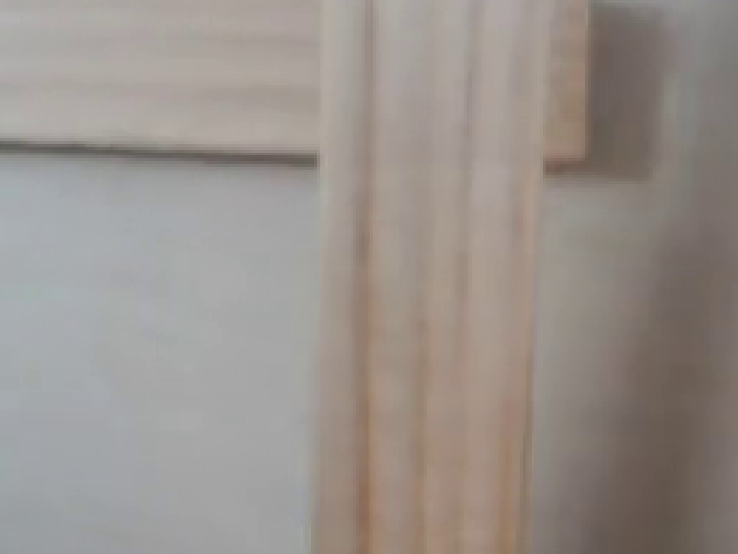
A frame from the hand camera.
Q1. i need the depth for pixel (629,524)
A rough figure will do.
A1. ~6 inches

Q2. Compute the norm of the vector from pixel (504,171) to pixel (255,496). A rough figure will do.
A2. ~2 inches

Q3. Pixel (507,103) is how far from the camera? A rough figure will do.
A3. ~4 inches

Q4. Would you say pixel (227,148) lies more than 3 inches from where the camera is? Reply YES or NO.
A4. YES

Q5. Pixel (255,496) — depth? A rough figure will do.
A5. ~6 inches

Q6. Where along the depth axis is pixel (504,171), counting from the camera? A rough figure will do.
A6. ~4 inches

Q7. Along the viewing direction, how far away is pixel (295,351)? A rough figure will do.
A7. ~6 inches

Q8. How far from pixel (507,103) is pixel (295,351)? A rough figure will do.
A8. ~2 inches

